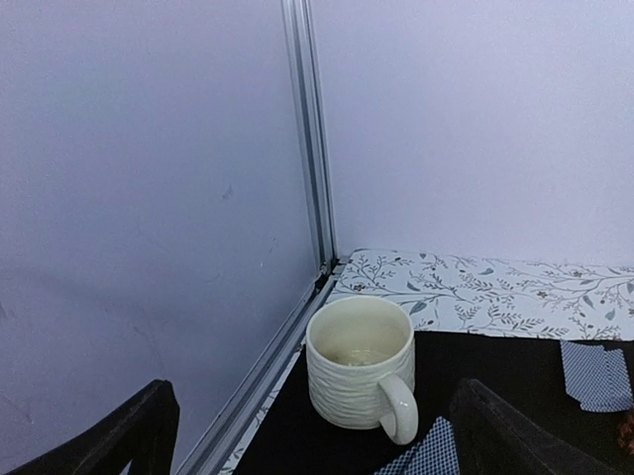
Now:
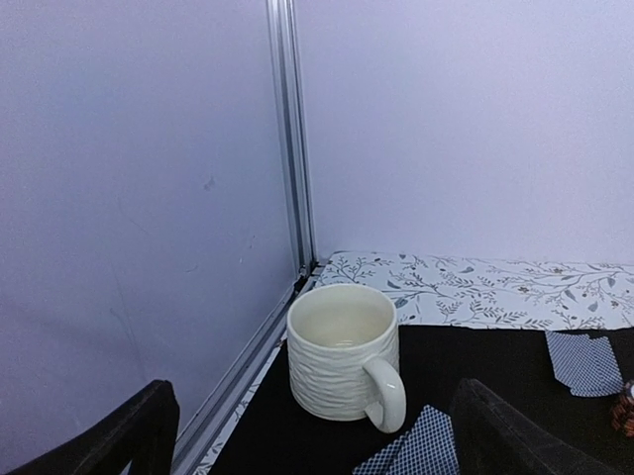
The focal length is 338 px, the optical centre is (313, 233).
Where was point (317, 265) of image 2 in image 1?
[338, 263]
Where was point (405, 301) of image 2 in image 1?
[424, 304]
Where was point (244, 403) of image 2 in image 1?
[264, 409]
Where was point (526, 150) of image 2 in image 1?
[550, 152]
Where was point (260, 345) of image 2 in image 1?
[280, 346]
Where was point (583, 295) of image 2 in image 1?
[602, 301]
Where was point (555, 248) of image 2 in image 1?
[575, 251]
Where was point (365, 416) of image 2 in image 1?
[379, 425]
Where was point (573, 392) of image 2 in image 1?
[582, 407]
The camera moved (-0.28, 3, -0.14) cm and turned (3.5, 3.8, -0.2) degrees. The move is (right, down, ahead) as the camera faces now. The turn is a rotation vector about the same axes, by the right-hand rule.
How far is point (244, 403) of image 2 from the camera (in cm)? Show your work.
Same point in image 1: (264, 409)
Lens distortion: too large to triangulate
Depth by eye: about 28.1 cm
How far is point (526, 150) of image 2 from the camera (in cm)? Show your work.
Same point in image 1: (550, 152)
Lens distortion: too large to triangulate
Depth by eye: about 40.4 cm
